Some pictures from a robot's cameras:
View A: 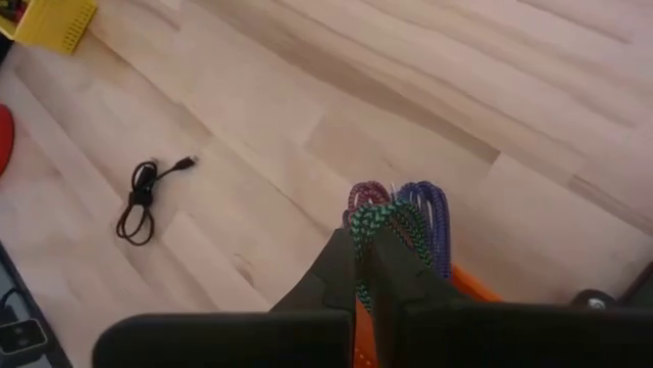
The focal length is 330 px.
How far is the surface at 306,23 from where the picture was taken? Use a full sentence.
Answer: In camera coordinates, the surface at 306,23 has a depth of 0.349 m.
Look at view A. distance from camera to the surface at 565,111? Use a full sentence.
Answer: The distance from the camera to the surface at 565,111 is 0.250 m.
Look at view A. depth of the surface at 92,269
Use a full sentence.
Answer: The estimated depth of the surface at 92,269 from the camera is 0.413 m.
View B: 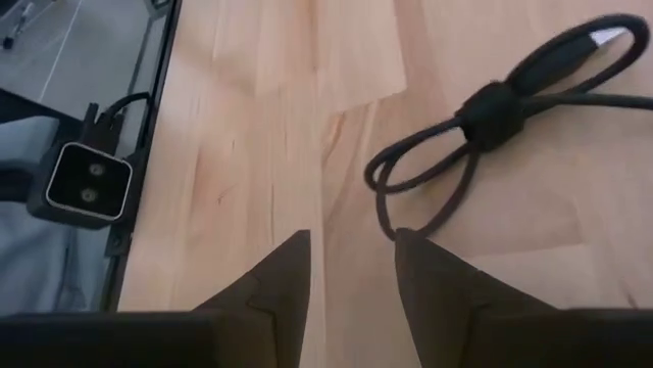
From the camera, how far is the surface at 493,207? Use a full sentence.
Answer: The camera sees the surface at 493,207 at a depth of 0.117 m.
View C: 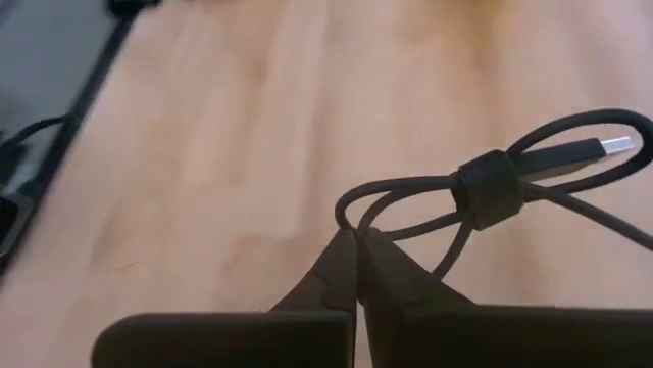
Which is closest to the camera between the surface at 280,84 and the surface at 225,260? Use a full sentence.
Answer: Comparing the surface at 280,84 with the surface at 225,260, the nearer to the camera is the surface at 225,260.
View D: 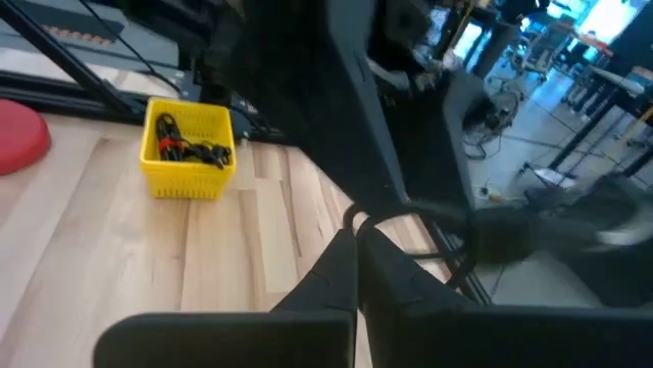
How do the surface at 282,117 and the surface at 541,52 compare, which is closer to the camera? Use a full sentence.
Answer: Between the surface at 282,117 and the surface at 541,52, the one more in the foreground is the surface at 282,117.
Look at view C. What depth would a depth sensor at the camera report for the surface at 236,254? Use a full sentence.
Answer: The surface at 236,254 lies at roughly 0.207 m from the camera.
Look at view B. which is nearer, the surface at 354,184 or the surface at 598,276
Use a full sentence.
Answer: Measured from the camera, the closer of the surface at 354,184 and the surface at 598,276 is the surface at 598,276.
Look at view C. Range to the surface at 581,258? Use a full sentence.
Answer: From where the picture was taken, the surface at 581,258 is about 0.185 m away.
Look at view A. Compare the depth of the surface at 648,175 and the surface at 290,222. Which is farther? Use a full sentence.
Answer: Seen from the camera, of the surface at 648,175 and the surface at 290,222 the further one is the surface at 290,222.
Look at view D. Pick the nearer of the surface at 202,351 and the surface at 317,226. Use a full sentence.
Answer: Of the surface at 202,351 and the surface at 317,226, the shallower in depth is the surface at 202,351.
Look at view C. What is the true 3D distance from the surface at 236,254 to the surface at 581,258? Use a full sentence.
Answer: distance from the surface at 236,254 to the surface at 581,258 is roughly 0.201 m
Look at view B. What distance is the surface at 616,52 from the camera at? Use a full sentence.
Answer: The surface at 616,52 lies at roughly 0.114 m from the camera.
